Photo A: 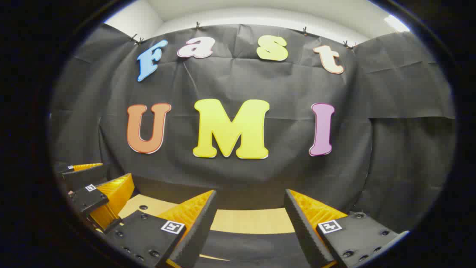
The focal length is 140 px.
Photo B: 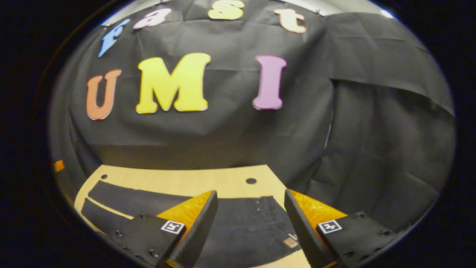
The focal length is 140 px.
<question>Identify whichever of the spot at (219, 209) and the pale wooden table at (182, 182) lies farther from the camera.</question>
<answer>the pale wooden table at (182, 182)</answer>
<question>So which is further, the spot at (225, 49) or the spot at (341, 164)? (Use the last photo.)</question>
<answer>the spot at (341, 164)</answer>
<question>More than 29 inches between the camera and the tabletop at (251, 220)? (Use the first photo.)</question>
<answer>no</answer>
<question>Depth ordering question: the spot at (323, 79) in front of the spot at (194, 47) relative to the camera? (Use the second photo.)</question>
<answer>no</answer>
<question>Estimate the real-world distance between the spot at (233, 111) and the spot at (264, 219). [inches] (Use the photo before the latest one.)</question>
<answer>24.2 inches</answer>
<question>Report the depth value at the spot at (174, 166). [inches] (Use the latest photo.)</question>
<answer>25.7 inches</answer>
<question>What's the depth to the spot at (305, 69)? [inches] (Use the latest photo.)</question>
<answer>24.6 inches</answer>
